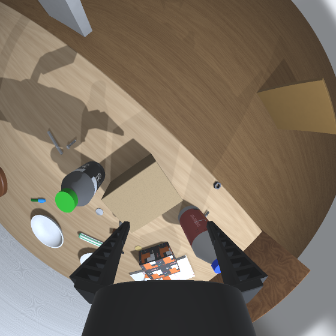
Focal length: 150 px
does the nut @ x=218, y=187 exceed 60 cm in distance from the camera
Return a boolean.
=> False
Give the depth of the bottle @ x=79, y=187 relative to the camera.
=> 18 cm
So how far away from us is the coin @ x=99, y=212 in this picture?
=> 31 cm
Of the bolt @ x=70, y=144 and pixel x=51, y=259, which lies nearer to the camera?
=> The bolt @ x=70, y=144
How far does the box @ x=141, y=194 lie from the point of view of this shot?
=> 22 cm
